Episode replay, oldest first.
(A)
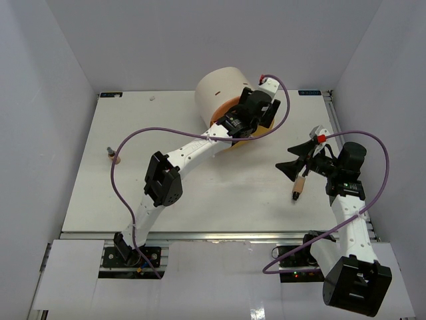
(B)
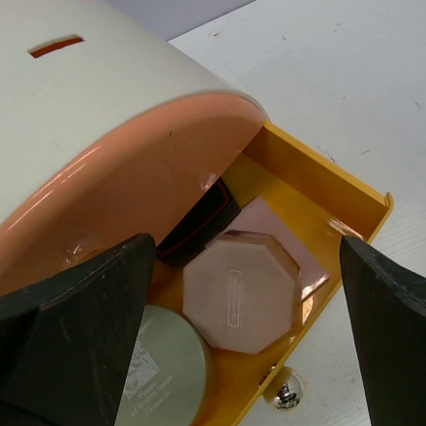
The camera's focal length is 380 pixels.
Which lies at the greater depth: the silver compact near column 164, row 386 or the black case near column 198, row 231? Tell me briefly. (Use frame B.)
The more distant is the black case.
